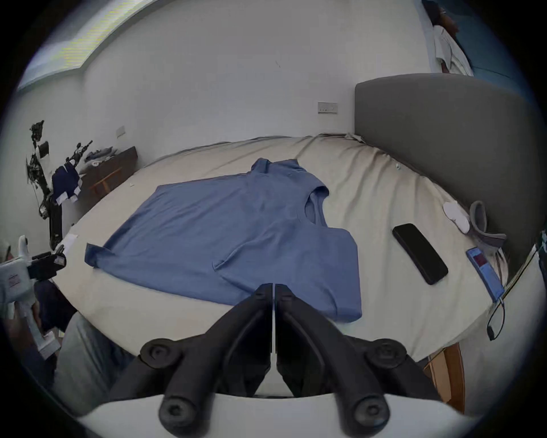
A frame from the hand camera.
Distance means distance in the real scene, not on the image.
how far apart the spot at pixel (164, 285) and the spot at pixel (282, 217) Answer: 27.6 cm.
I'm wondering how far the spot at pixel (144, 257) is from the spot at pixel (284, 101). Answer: 138.4 cm.
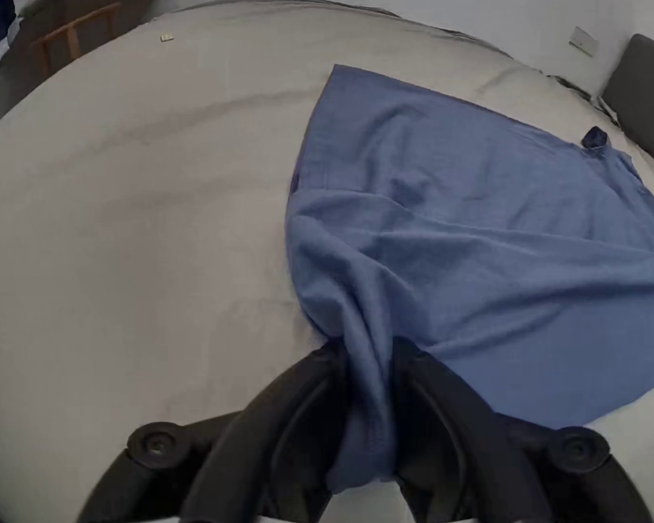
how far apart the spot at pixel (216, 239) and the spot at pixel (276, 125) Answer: 12.4 cm.
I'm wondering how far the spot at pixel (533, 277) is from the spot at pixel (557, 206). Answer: 11.6 cm.
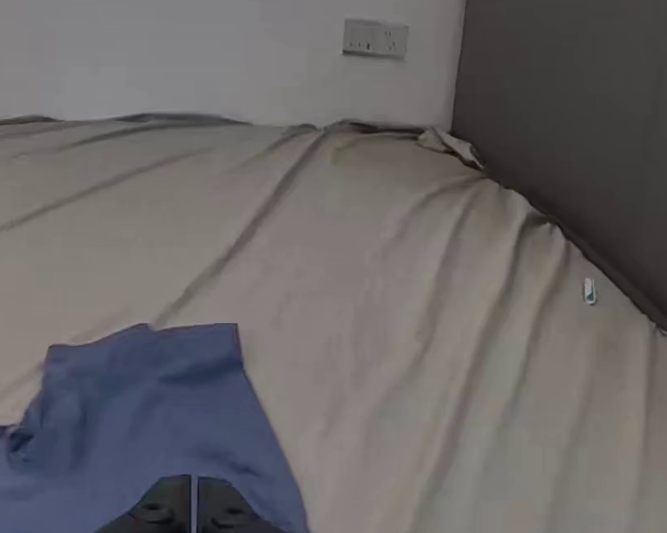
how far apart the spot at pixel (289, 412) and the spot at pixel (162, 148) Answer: 73.1 cm.
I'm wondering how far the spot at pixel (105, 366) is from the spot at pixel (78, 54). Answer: 105.2 cm.
